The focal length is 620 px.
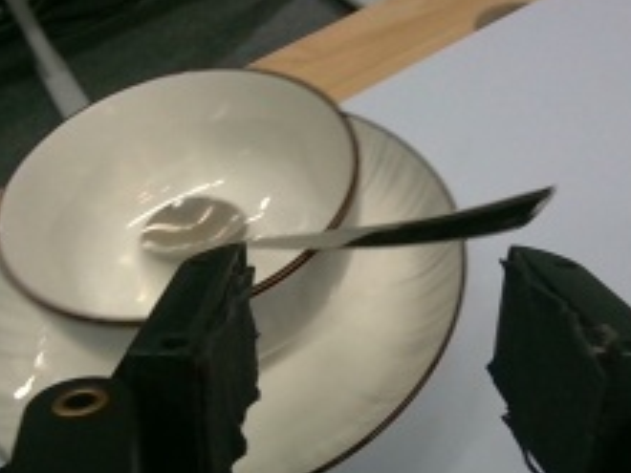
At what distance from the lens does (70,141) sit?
22.2cm

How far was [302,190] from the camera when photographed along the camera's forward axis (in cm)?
22.1

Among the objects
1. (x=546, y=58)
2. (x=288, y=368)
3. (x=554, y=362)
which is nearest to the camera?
(x=554, y=362)

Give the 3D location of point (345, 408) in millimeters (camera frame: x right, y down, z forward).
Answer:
(10, 56, 198)

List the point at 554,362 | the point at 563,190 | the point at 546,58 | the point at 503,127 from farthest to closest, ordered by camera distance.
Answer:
1. the point at 546,58
2. the point at 503,127
3. the point at 563,190
4. the point at 554,362

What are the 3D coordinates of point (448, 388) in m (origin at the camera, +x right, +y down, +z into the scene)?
(0.046, 0.053, 0.212)

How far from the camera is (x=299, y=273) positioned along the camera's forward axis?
165mm

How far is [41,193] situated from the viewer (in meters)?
0.210

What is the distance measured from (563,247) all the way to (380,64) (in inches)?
7.05

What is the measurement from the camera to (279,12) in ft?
5.417

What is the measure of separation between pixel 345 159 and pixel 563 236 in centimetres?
10.8

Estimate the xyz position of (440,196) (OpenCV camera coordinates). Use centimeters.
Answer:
(4.5, -1.4, 22.8)

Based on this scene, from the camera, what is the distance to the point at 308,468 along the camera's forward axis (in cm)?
17.0

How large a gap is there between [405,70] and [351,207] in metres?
0.177

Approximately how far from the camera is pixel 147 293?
0.724ft

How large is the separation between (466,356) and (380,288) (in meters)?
0.040

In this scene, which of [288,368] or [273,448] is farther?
[288,368]

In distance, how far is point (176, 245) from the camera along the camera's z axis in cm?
22.7

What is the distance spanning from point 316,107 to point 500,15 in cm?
23.1

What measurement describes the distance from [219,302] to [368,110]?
0.242 m

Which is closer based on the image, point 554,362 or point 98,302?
point 554,362

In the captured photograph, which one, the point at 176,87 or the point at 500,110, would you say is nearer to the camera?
the point at 176,87

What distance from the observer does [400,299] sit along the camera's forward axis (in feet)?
0.732
